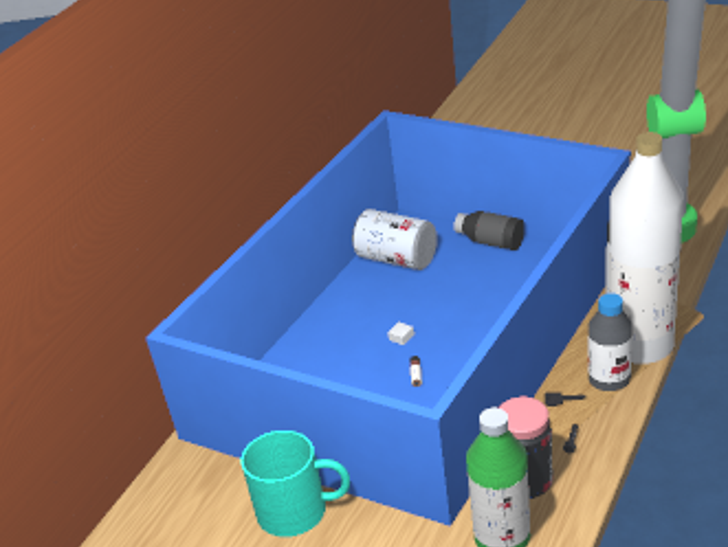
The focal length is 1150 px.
**How big is the depth gap between the bottle near [491, 229] and the mug near [293, 495]?
(A) 0.44 m
(B) 0.73 m**
A

**How big is the depth gap between the spot at [427, 310] and the spot at [172, 486]?
(A) 0.23 m
(B) 0.72 m
(C) 0.33 m
(D) 0.49 m**
A

**How big is the depth gap between the spot at [498, 295] and the spot at [284, 431]?
(A) 0.60 m
(B) 0.32 m**
B

**How big is the depth gap between the spot at [337, 34] and the spot at [548, 396]?
(A) 0.74 m
(B) 1.25 m
(C) 2.12 m
(D) 3.58 m**
A

**distance from camera to the spot at [498, 258]?
(A) 1.75 m
(B) 2.64 m**
A

**Please estimate how far the spot at [284, 431] lies from the mug near [293, 495].
(A) 0.05 m
(B) 0.08 m
(C) 0.03 m
(D) 0.13 m**
B

